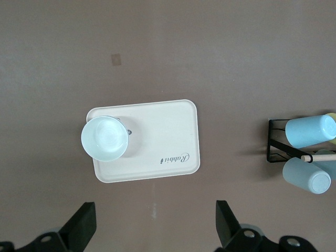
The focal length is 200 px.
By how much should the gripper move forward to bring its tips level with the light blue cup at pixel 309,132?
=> 29.9 centimetres
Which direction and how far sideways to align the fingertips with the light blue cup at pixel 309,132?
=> Right 32.8 centimetres
